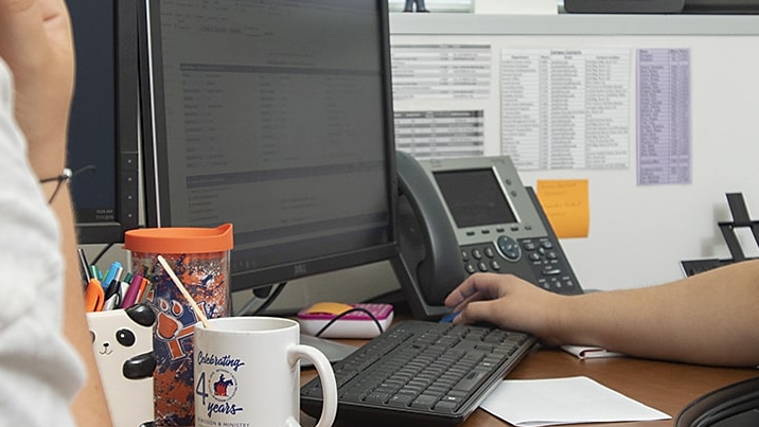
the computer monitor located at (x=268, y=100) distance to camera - 1.72 metres
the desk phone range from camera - 1.96 metres
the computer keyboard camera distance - 1.52 metres
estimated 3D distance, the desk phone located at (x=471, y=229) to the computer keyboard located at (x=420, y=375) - 0.46 metres
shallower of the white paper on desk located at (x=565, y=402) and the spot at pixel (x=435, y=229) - the white paper on desk located at (x=565, y=402)
